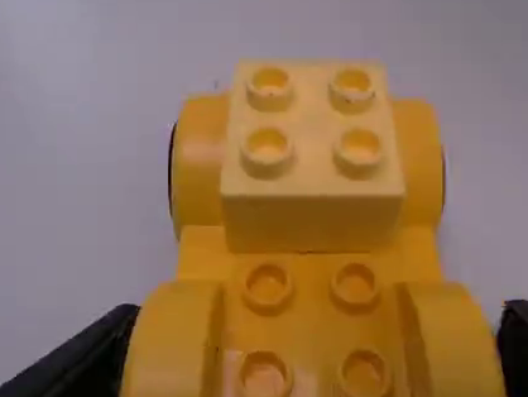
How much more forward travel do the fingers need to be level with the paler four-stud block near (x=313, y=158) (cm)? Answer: Approx. 1.1 centimeters.
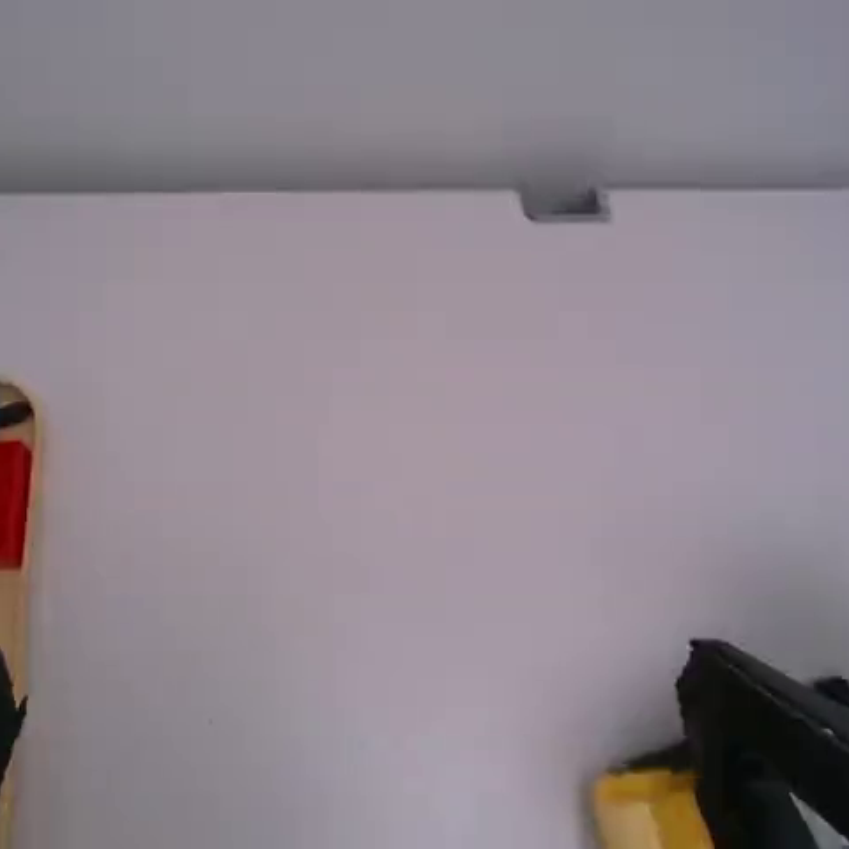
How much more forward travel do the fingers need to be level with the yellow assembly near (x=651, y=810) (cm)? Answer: Approx. 12.8 centimeters.
